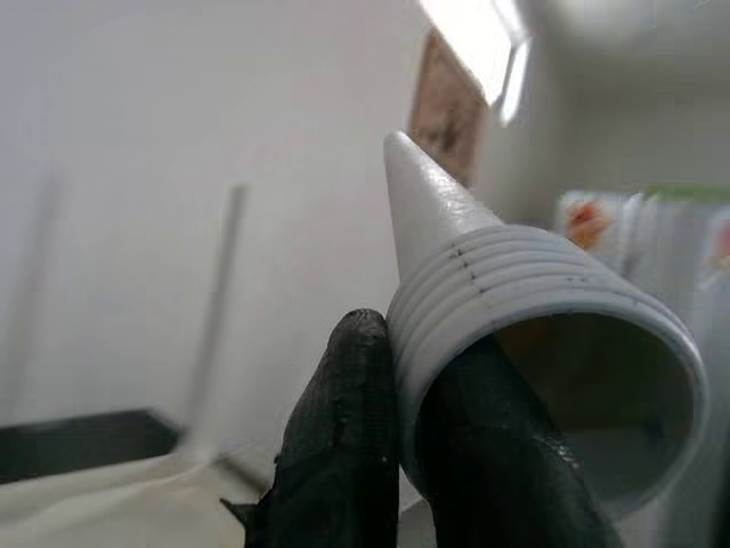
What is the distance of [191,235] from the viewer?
0.78m

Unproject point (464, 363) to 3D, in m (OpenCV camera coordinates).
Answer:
(0.013, 0.012, 0.063)

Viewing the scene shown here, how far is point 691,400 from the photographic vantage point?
0.224ft

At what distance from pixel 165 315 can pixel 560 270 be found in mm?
801

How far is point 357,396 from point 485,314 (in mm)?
20

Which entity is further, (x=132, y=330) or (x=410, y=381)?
(x=132, y=330)

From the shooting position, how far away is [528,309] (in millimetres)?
61

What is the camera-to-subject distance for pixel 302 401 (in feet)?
0.22

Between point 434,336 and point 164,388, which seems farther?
point 164,388

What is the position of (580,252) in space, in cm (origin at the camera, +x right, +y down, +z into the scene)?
(3.4, -0.3, 7.5)

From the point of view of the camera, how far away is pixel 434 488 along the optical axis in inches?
2.47

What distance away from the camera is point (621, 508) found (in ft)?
0.23

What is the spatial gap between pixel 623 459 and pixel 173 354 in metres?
0.82

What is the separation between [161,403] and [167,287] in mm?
206

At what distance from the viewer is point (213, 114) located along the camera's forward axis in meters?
0.78

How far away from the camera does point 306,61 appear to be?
33.78 inches

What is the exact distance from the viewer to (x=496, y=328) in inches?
2.43

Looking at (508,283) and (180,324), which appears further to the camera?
(180,324)

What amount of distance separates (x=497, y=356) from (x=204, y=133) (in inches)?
31.79

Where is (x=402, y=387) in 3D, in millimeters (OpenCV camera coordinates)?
(5, 17, 68)
